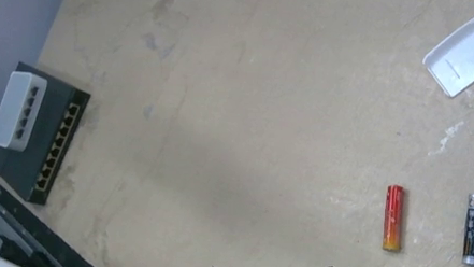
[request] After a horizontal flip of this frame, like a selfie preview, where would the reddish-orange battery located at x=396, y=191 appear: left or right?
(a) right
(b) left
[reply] b
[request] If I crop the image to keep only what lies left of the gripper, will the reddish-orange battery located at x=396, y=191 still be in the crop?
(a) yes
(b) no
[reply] b
